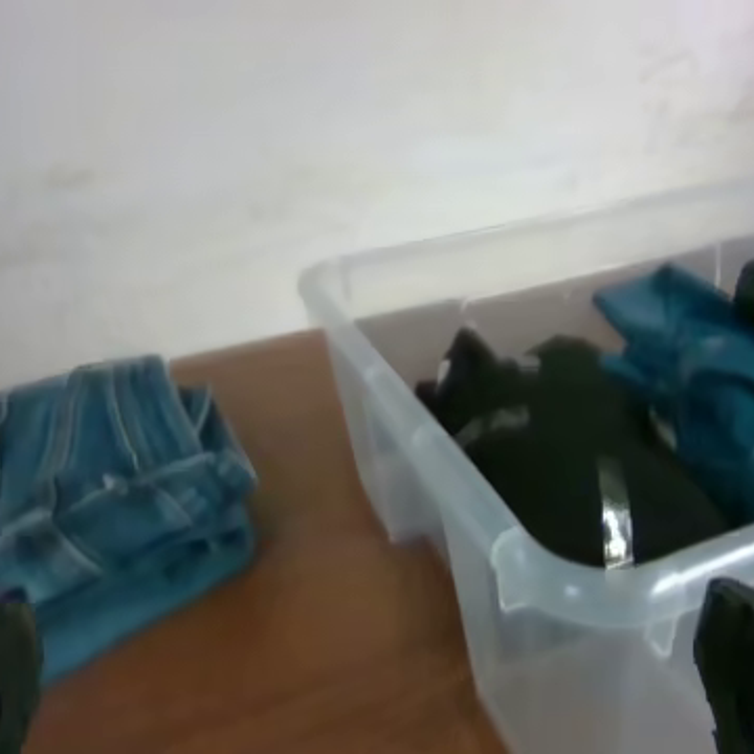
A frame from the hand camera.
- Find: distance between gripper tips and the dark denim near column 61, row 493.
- The dark denim near column 61, row 493 lies roughly 30.0 cm from the fingertips.
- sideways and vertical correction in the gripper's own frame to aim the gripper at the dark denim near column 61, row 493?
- Aligning the claw with the dark denim near column 61, row 493 in the gripper's frame takes 16.0 cm left and 13.4 cm down.
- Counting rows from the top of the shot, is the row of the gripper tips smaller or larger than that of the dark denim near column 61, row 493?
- The row number is larger for the gripper tips.
